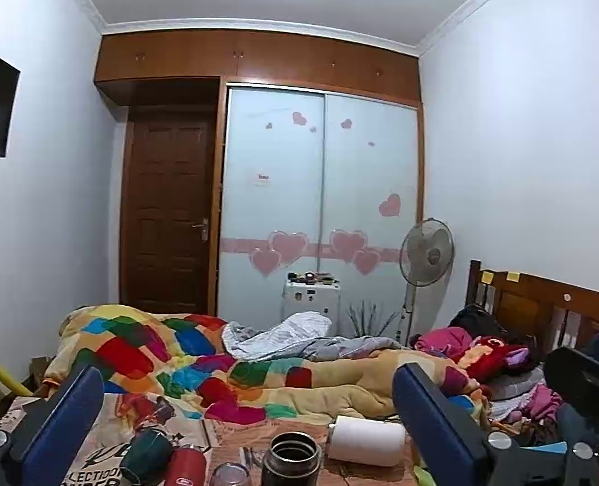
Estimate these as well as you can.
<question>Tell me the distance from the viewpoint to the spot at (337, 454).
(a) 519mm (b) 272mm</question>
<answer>a</answer>
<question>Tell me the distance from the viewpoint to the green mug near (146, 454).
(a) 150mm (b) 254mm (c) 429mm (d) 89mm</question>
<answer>c</answer>
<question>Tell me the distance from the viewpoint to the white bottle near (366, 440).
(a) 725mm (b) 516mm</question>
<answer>b</answer>
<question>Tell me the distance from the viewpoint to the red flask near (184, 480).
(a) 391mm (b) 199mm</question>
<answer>a</answer>
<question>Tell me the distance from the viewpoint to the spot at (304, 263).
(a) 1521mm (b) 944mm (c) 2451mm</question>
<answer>c</answer>
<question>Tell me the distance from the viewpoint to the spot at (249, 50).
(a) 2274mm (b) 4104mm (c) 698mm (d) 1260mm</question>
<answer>a</answer>
